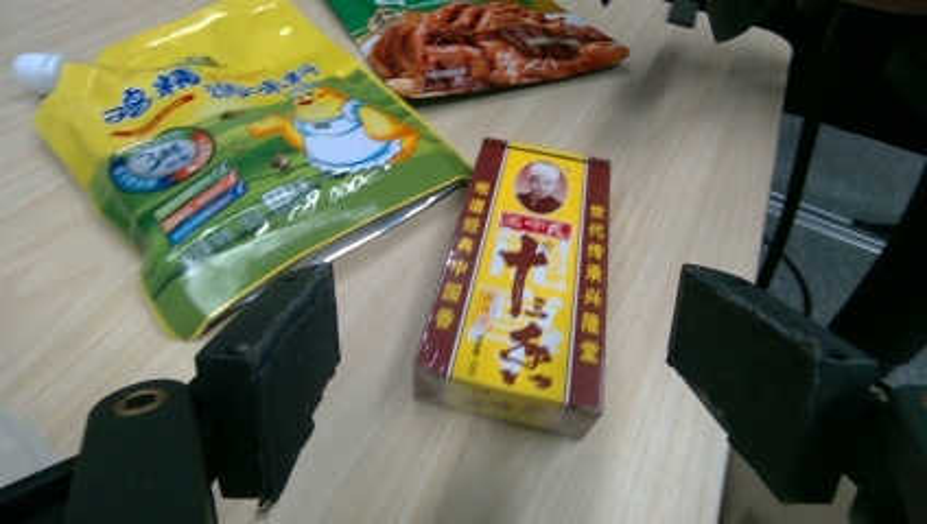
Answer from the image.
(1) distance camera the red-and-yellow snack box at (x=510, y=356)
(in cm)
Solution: 14.8 centimetres.
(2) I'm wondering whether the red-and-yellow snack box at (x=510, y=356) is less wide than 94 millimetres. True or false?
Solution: true
